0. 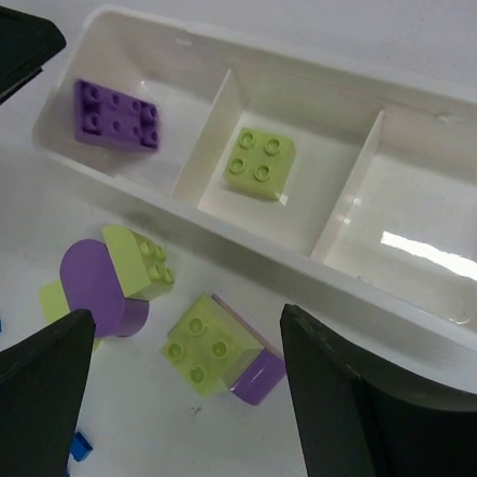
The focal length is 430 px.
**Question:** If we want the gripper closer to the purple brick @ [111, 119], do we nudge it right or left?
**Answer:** Left.

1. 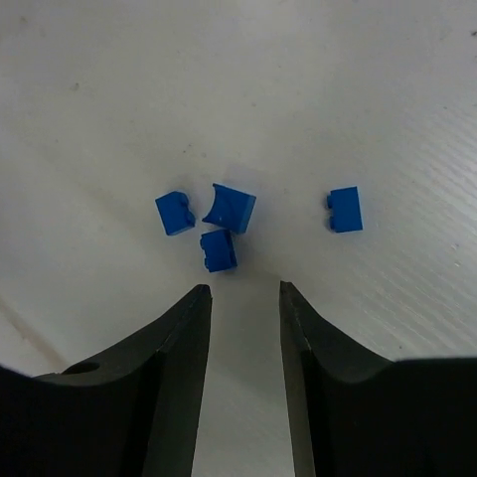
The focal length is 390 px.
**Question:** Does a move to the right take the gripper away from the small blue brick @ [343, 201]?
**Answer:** No.

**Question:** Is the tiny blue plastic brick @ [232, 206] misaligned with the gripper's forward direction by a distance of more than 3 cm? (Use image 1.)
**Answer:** No.

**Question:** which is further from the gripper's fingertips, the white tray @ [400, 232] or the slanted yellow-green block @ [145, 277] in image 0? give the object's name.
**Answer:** The white tray.

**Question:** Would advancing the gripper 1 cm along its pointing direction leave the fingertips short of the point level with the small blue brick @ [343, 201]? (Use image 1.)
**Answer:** Yes.

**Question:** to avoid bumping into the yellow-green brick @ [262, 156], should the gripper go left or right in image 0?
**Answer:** Left.

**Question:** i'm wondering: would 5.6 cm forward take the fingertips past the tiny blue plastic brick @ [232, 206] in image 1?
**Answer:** Yes.

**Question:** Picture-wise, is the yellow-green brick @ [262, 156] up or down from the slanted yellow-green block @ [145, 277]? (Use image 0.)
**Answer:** Up.

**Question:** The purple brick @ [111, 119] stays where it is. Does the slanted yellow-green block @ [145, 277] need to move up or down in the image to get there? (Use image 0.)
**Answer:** Up.

